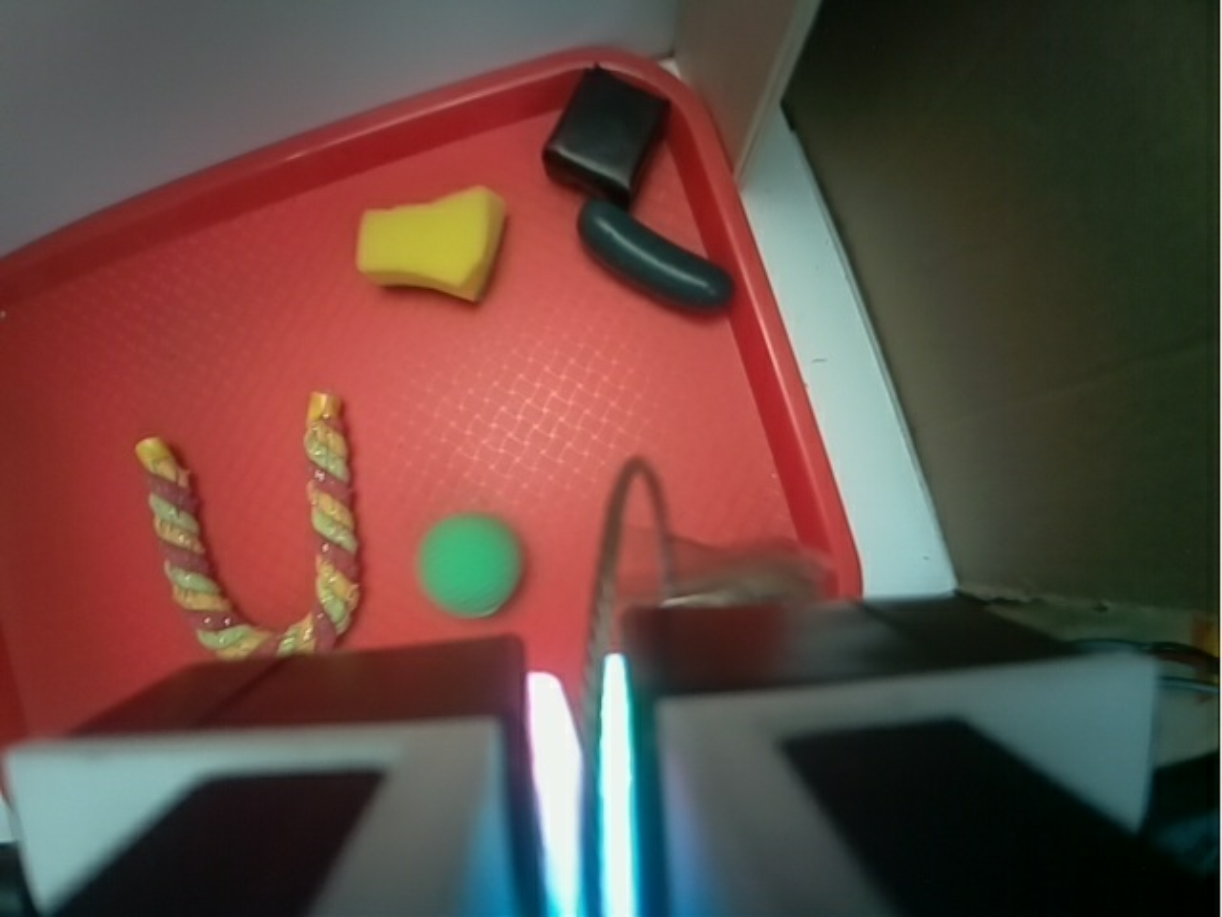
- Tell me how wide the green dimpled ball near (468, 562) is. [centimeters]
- 3.8 cm
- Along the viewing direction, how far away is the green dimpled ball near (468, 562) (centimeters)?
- 23.5 cm
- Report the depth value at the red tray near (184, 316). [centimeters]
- 25.6 cm
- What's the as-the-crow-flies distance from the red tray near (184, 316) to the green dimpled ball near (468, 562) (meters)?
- 0.161 m
